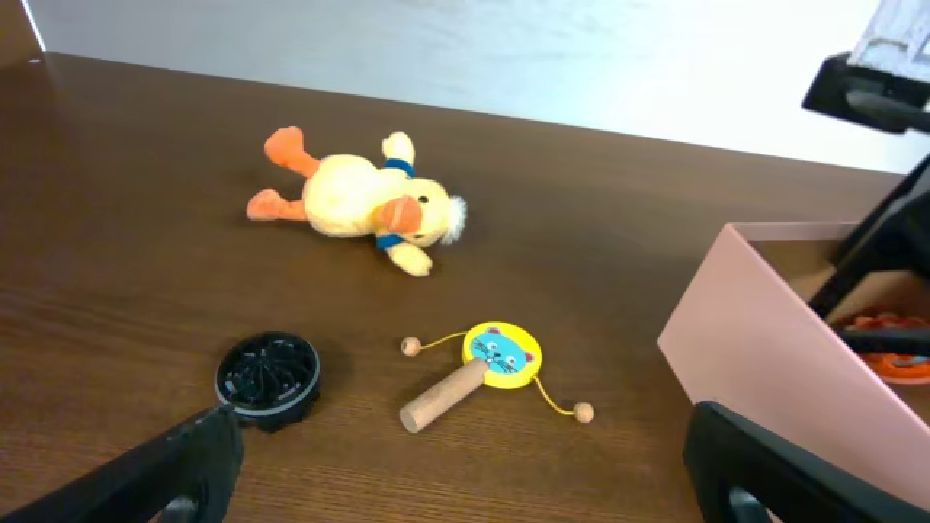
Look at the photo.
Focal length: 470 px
> What's the minimum gripper opening that fits around the black cap, in mm?
Around 53 millimeters
> Find which of the black cap and the rattle drum lies farther from the camera.
The rattle drum
> Where along the depth axis is the duck, counting from the camera, in mm?
Around 336 millimeters
